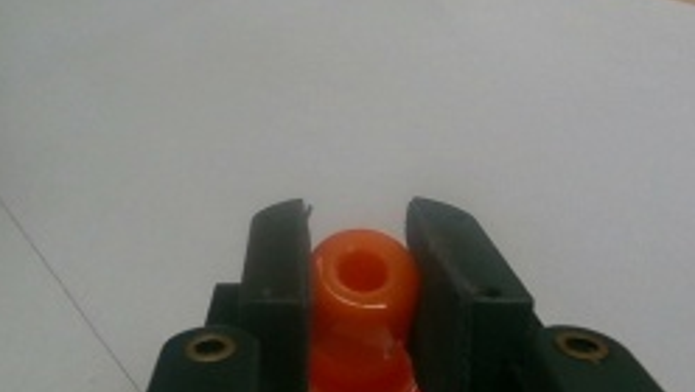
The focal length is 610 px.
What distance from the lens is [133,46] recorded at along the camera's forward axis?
0.989 feet

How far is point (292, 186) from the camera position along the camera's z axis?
21.7cm

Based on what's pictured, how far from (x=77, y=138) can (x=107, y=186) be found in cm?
3.9

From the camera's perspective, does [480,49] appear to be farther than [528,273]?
Yes

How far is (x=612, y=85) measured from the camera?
0.842ft

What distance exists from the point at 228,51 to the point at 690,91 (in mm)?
199

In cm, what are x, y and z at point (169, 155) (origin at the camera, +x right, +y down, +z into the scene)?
(-7.0, -1.6, 23.4)

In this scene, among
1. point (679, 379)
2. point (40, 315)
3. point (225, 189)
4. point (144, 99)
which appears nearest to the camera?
point (679, 379)

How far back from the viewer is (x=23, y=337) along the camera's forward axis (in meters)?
0.172

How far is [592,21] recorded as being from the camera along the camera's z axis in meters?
0.297

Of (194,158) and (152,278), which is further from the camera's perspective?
(194,158)

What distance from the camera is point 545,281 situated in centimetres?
18.1

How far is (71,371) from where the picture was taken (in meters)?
0.162

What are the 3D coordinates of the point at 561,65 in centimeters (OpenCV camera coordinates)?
(9.1, -5.5, 26.9)

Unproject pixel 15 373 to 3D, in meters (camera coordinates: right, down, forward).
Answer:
(-0.093, 0.050, 0.162)

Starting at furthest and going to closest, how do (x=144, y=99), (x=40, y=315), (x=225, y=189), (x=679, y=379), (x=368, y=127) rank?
(x=144, y=99) → (x=368, y=127) → (x=225, y=189) → (x=40, y=315) → (x=679, y=379)

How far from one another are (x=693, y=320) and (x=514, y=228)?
0.179 feet

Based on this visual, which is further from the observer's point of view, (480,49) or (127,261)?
(480,49)

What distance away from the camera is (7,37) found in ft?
1.034

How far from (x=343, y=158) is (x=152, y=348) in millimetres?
99

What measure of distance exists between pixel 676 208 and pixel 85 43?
10.77 inches

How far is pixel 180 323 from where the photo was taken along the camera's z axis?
17.4cm

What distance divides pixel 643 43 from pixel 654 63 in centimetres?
1.7
